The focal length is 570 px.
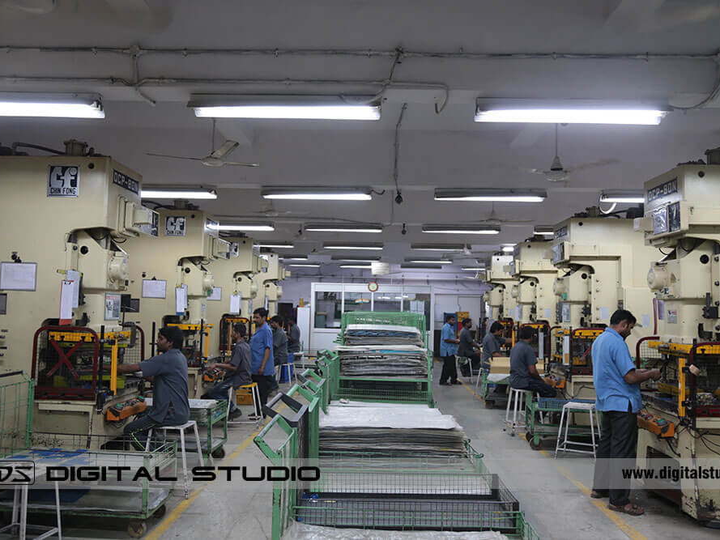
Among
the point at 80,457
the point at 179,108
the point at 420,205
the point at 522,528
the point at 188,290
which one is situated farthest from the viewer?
the point at 420,205

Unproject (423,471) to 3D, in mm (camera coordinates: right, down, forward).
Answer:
(330, 1052, 2946)

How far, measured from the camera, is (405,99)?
16.6 feet

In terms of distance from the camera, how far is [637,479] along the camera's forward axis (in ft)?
18.0

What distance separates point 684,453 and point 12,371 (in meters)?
5.85

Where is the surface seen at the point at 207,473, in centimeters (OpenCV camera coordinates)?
(-134, 179, 498)

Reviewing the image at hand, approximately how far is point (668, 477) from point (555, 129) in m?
4.23

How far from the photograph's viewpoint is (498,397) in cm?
1050

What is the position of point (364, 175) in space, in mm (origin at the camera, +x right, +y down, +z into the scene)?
(60, -1370, 8180)

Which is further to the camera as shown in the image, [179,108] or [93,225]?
[179,108]

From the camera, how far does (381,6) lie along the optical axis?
4627 mm

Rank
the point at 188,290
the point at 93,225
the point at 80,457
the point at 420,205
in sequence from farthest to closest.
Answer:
the point at 420,205 > the point at 188,290 > the point at 93,225 > the point at 80,457

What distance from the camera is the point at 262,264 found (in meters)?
13.3

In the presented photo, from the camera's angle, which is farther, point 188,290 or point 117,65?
point 188,290

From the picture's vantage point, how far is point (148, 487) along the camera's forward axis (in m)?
4.48

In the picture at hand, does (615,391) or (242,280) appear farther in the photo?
(242,280)

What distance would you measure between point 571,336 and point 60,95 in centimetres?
639

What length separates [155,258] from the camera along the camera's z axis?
26.2ft

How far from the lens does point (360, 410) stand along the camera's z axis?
416 cm

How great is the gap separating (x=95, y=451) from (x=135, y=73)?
3.09m

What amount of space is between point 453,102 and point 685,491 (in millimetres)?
3864

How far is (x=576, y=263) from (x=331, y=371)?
14.3ft

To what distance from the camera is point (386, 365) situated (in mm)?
5622
